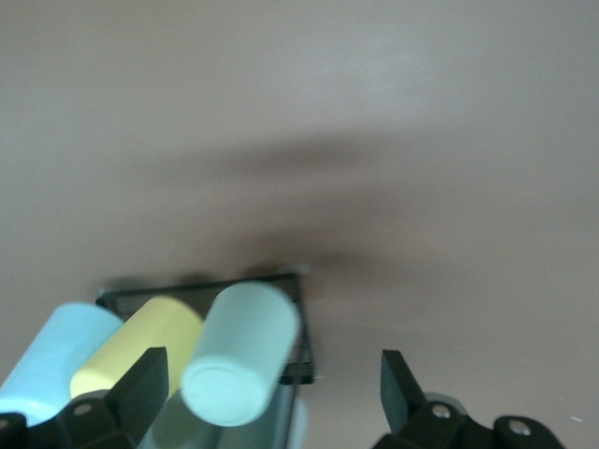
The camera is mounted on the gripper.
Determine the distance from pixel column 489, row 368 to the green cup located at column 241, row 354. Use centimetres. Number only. 29.8
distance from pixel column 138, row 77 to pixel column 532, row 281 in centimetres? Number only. 42.5
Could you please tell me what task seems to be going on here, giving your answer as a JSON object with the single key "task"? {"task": "handling cups at a black rack"}
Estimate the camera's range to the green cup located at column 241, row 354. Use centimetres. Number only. 23.3
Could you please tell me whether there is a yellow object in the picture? Yes, there is a yellow object in the picture.
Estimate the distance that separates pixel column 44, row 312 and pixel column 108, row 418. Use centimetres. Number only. 40.2
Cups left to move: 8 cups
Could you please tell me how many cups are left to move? There are 8 cups left to move.
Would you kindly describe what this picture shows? Pastel blue, yellow and aqua cups sit in a black rack on a plain greyish surface, with two black gripper fingers at the bottom of the view.
